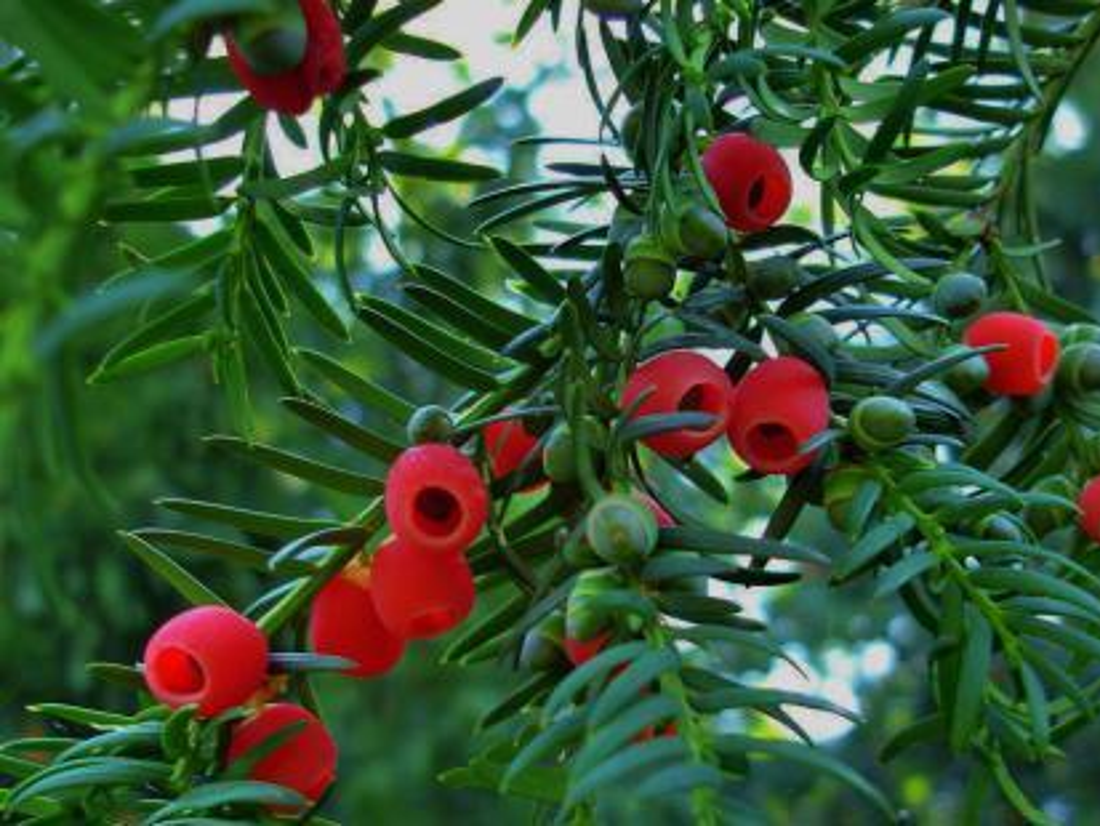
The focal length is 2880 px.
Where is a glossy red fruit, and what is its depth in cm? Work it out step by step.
Pixel: (206, 659)
Edges: (145, 670), (267, 651)
Apparent size = sqrt((267 - 145)^2 + (670 - 651)^2) = 123 px
True size ≈ 1.1 cm
Distance from the camera = focal length * true size / apparent size = 2880 * 1.1 / 123 = 25.8 cm
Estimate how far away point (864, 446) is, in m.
0.27
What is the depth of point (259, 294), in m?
0.30
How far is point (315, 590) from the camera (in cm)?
27.8
